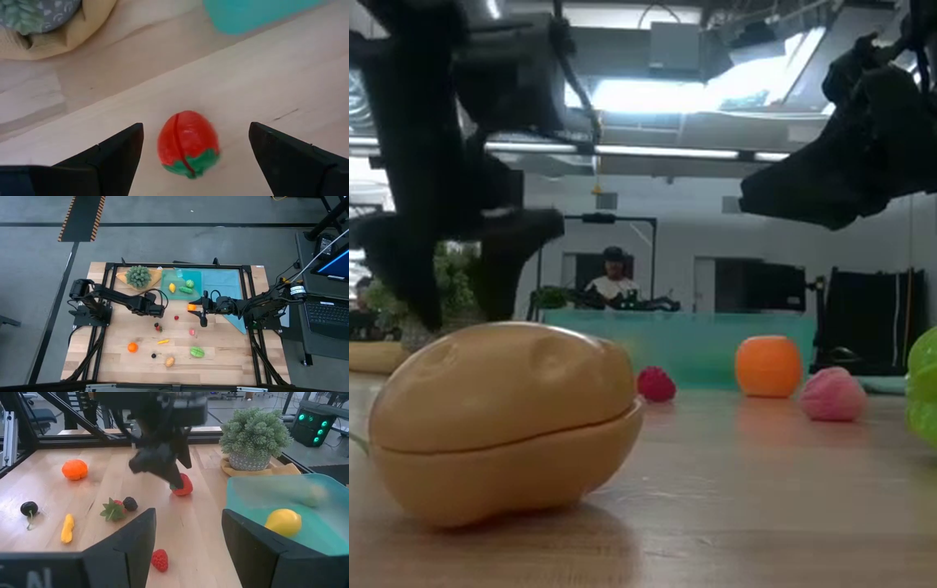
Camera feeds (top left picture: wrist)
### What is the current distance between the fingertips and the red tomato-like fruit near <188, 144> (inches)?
~0.5 in

